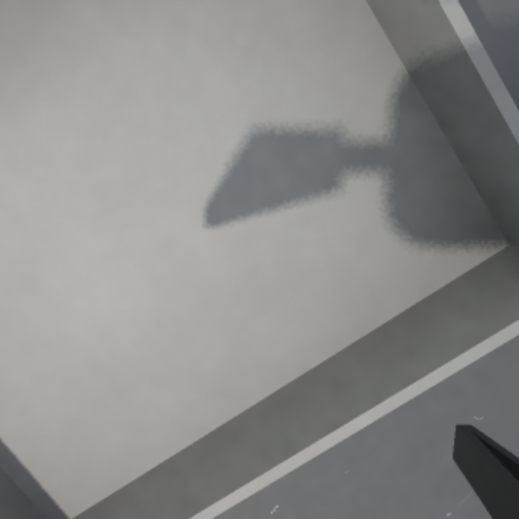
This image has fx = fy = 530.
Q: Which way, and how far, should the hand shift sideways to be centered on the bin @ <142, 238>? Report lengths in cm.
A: Maybe 3.3 centimeters left.
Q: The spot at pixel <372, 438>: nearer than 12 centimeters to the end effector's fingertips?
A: no
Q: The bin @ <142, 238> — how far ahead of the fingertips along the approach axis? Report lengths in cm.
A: 15.0 centimeters along the approach axis.
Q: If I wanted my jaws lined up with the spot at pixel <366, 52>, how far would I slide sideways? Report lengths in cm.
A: Looks like 6.9 centimeters right.
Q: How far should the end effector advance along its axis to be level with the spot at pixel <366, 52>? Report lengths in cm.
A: Something like 14.9 centimeters.
